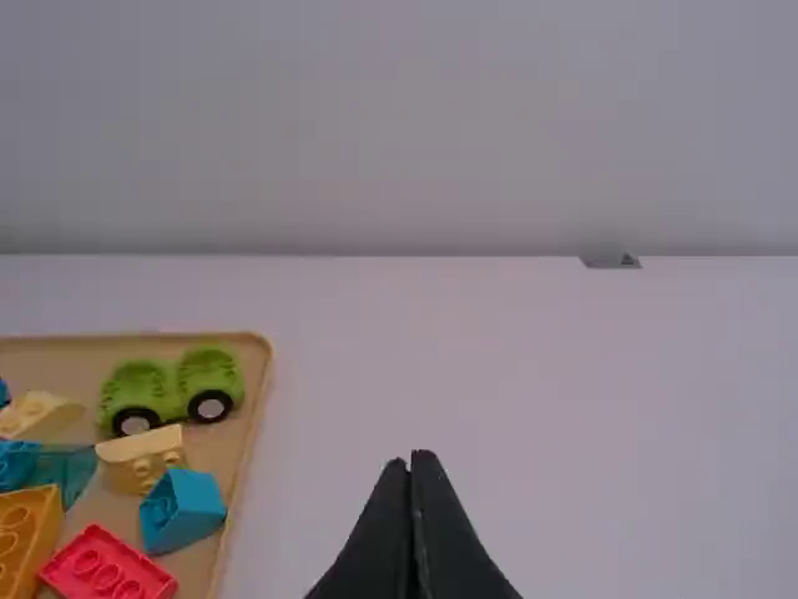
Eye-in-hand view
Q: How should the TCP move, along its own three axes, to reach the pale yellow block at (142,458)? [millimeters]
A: The fingertips will meet the pale yellow block at (142,458) after a gripper-frame move of 157 millimeters to the left, 132 millimeters down and 144 millimeters forward.
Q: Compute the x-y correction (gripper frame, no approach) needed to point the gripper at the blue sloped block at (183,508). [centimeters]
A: Aligning the claw with the blue sloped block at (183,508) in the gripper's own frame takes 12 centimeters to the left and 14 centimeters down.
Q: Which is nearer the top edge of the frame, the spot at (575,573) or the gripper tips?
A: The gripper tips are closer to the top edge than the spot at (575,573).
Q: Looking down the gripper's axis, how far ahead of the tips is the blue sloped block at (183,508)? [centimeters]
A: 11 centimeters from the fingertips.
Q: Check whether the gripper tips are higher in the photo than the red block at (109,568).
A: Yes.
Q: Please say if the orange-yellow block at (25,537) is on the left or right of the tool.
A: Hmm, left.
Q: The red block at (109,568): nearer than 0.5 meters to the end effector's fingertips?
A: yes
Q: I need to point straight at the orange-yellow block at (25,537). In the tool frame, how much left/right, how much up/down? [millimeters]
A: The gripper should go 201 millimeters to the left and 147 millimeters down.
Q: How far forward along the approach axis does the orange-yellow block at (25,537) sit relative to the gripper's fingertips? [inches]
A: About 4 inches, forward only.
